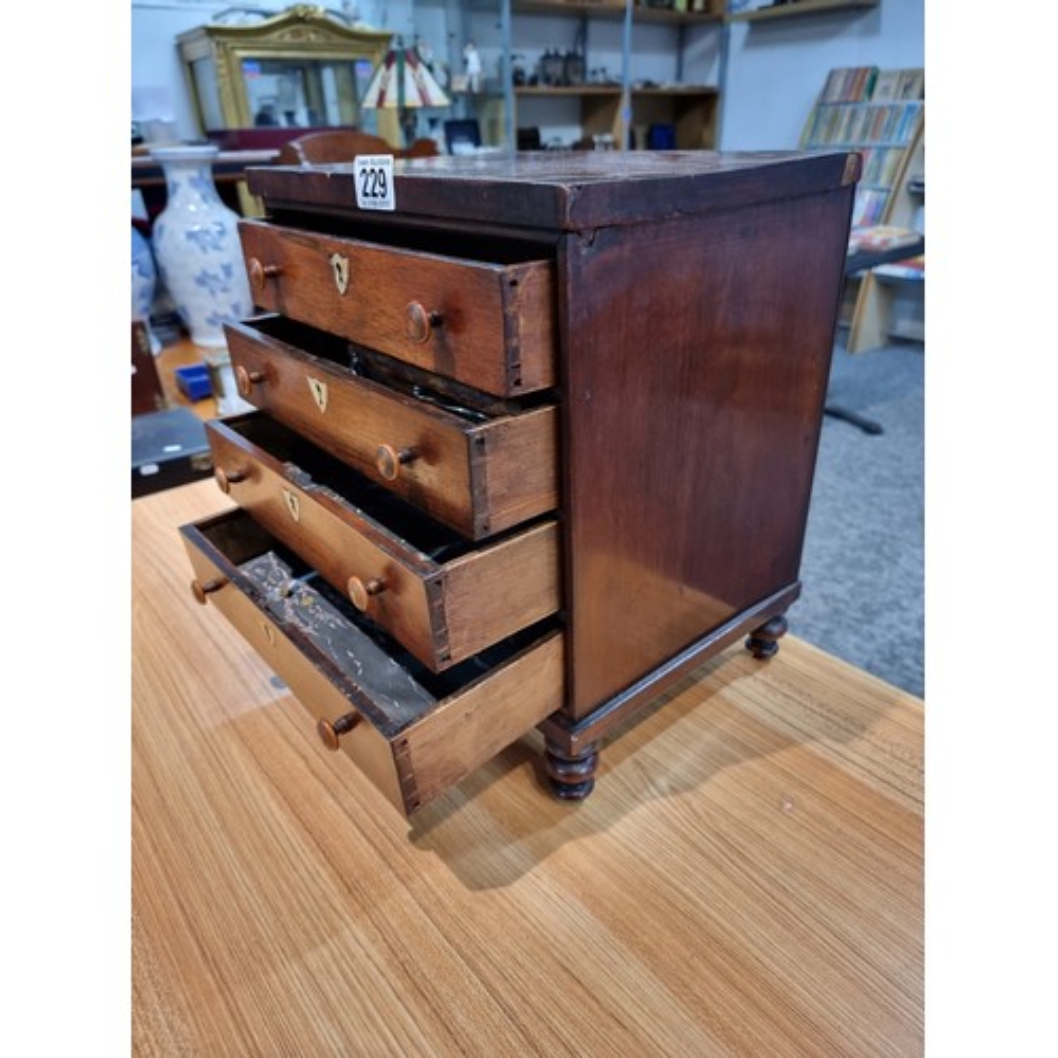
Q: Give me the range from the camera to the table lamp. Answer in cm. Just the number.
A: 324.6
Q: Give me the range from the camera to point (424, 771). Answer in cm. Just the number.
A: 90.1
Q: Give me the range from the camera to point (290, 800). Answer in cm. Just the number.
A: 108.1
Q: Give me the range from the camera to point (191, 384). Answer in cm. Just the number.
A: 226.1
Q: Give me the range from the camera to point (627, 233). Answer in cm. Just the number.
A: 84.1
